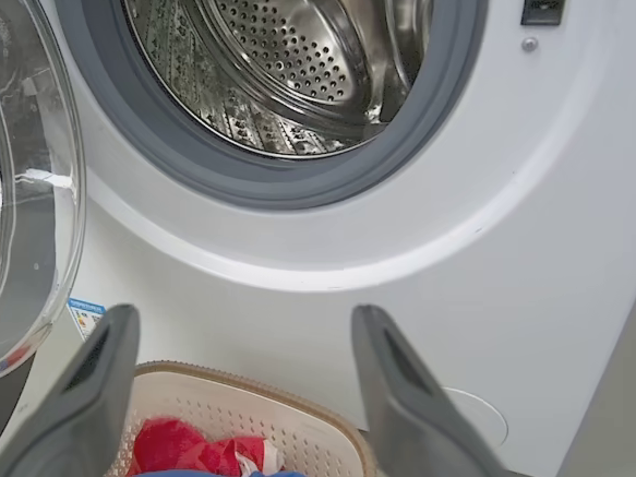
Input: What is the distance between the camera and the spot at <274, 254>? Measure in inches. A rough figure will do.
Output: Roughly 21 in.
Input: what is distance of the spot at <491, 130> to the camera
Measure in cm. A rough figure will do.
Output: About 41 cm.
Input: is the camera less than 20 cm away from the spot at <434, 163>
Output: no
